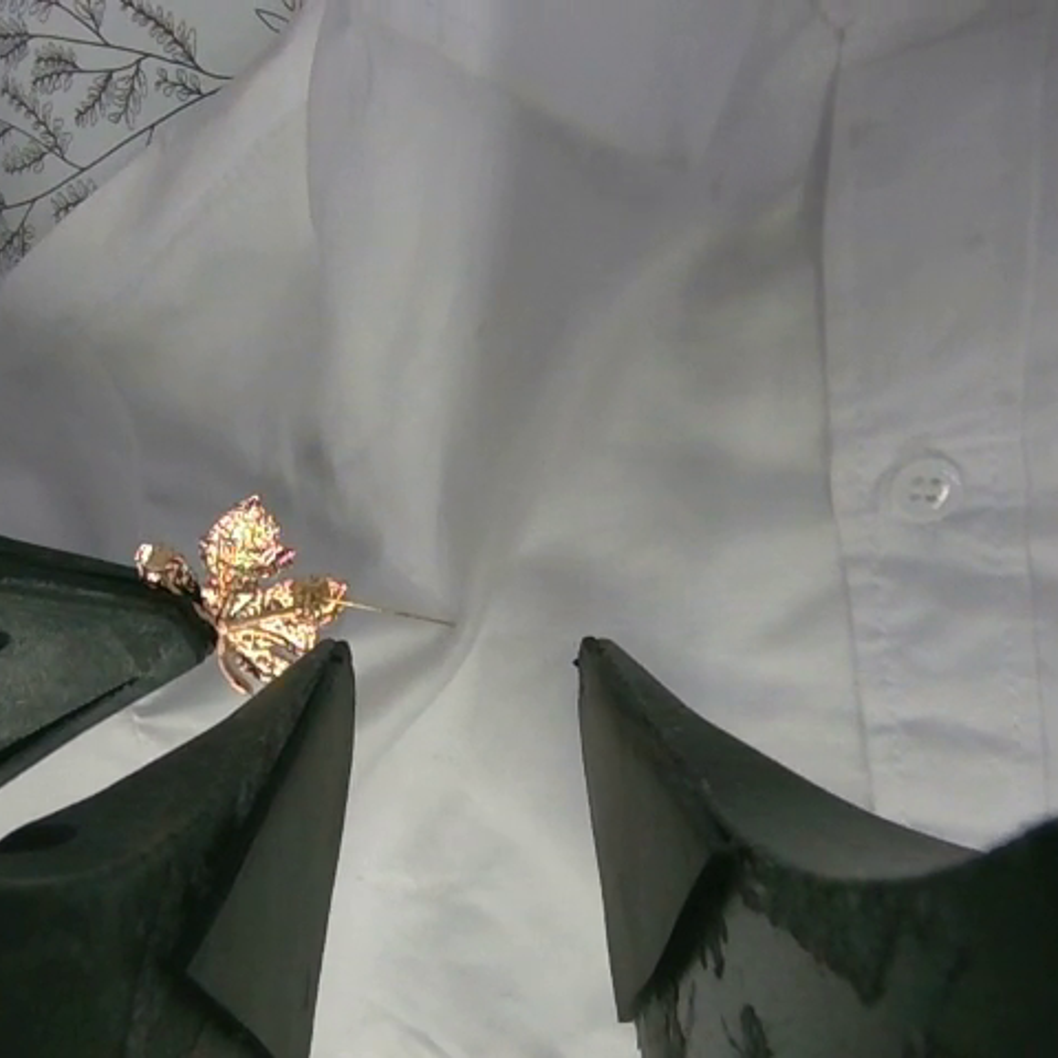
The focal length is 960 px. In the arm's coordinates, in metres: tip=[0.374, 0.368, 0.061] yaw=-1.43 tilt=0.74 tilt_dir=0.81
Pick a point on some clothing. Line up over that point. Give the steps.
Clothing: pixel (794, 340)
Spot straight below the gripper: (590, 563)
Gap right in the image ≈ 0.036 m
Gap up in the image ≈ 0.046 m
Image right, in the arm's axes = (cos(yaw), sin(yaw)) = (cos(-1.43), sin(-1.43)) = (0.140, -0.990)
Image up, in the arm's axes = (-sin(yaw), cos(yaw)) = (0.990, 0.140)
Move = gap right × image right + gap up × image up = 0.036 × (0.140, -0.990) + 0.046 × (0.990, 0.140) = (0.051, -0.029) m
Goal = tip + move = (0.374, 0.368) + (0.051, -0.029) = (0.425, 0.339) m
Length of the move = √(0.051² + (-0.029)²) = 0.059 m
Lined up already (within 0.02 m)? 0.059 ≥ 0.02, so no
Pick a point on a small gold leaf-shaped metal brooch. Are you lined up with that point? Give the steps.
Small gold leaf-shaped metal brooch: pixel (270, 616)
Spot straight below the gripper: (590, 563)
Gap right in the image ≈ -0.050 m
Gap up in the image ≈ -0.007 m
Image right, in the arm's axes = (cos(yaw), sin(yaw)) = (cos(-1.43), sin(-1.43)) = (0.140, -0.990)
Image up, in the arm's axes = (-sin(yaw), cos(yaw)) = (0.990, 0.140)
Move = gap right × image right + gap up × image up = -0.050 × (0.140, -0.990) + (-0.007) × (0.990, 0.140) = (-0.014, 0.049) m
Goal = tip + move = (0.374, 0.368) + (-0.014, 0.049) = (0.360, 0.417) m
Length of the move = √((-0.014)² + 0.049²) = 0.051 m
Lined up (within 0.02 m)? 0.051 ≥ 0.02, so no
